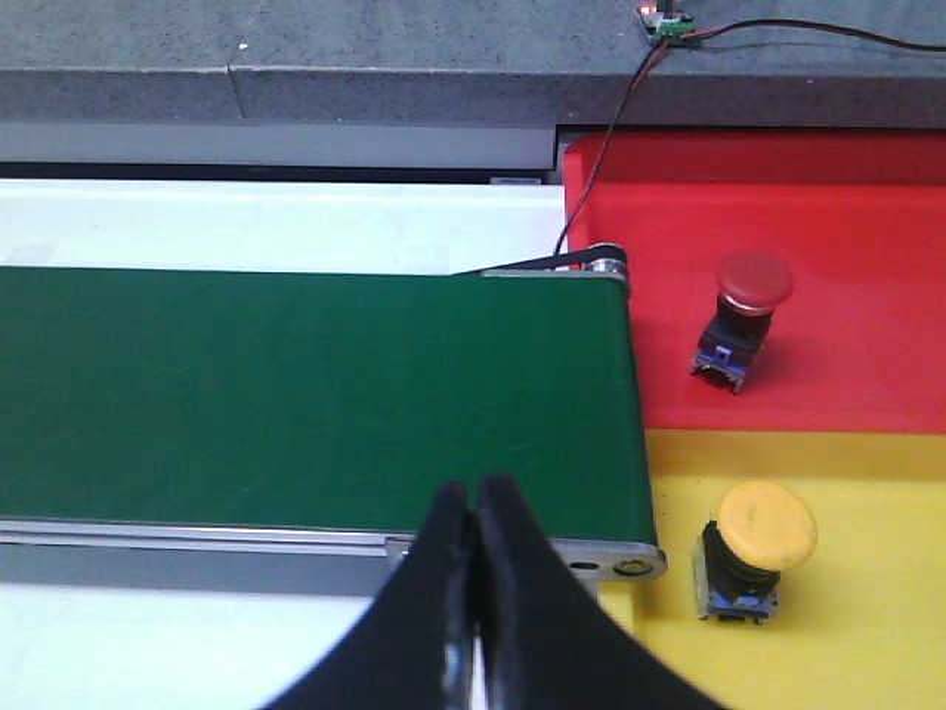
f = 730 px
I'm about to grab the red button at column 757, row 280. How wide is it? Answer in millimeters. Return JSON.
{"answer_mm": 36}
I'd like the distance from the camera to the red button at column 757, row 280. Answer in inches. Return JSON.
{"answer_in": 14.5}
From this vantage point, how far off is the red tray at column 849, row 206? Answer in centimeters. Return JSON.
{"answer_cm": 52.1}
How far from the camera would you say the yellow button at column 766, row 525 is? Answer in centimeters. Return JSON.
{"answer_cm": 29.0}
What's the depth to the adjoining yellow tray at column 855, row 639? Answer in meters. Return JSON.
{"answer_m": 0.332}
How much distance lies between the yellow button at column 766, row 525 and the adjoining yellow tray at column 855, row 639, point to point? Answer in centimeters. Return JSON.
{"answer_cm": 9.4}
